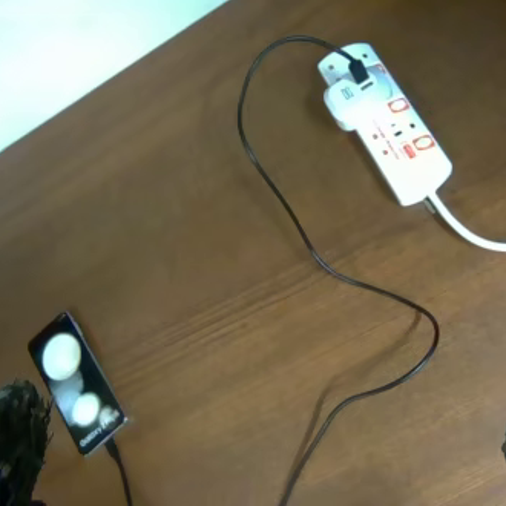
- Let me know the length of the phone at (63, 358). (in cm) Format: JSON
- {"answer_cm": 16.4}
